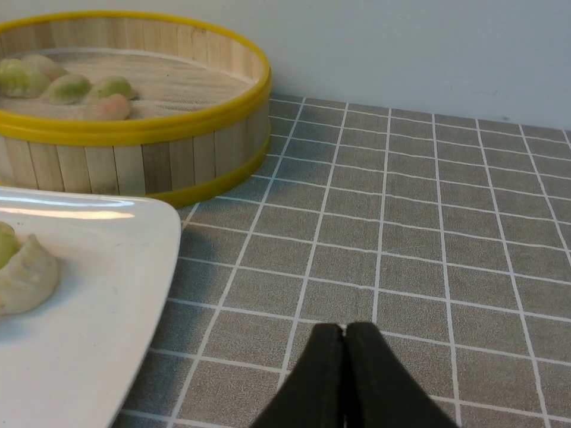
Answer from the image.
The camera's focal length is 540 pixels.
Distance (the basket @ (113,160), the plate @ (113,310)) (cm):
10.9
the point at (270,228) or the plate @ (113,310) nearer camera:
plate @ (113,310)
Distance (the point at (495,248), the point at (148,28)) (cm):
38.8
